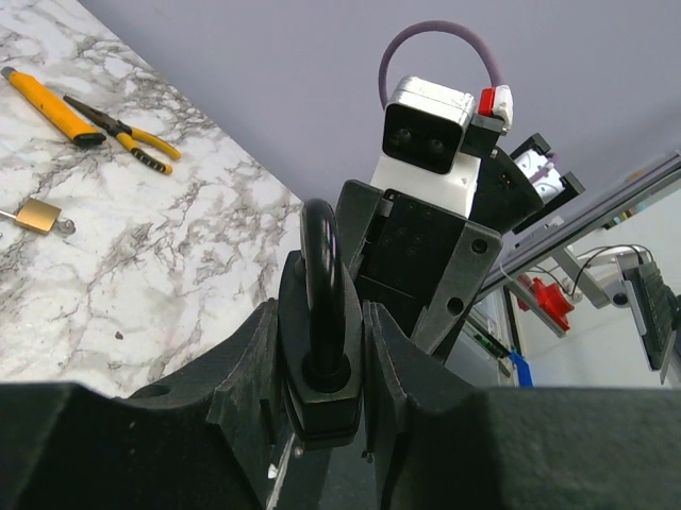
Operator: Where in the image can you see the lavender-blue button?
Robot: lavender-blue button not found
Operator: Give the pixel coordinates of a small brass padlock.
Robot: (39,215)
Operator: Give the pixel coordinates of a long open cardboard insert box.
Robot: not in this picture
